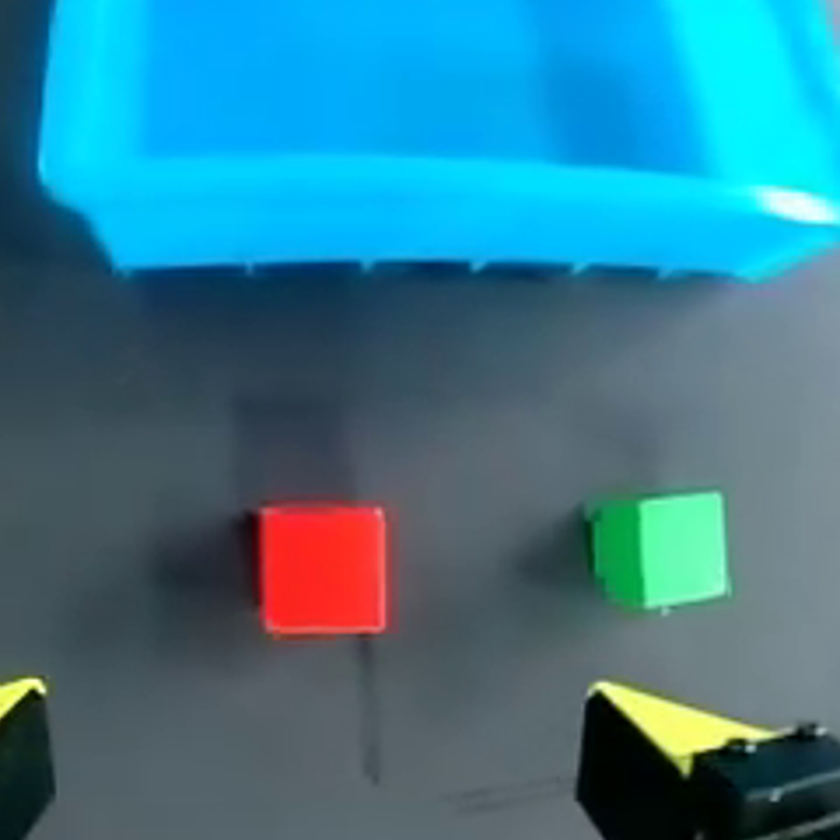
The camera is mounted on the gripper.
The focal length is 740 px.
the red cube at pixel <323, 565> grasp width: 3.2 centimeters
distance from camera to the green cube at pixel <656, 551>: 18.4 centimeters
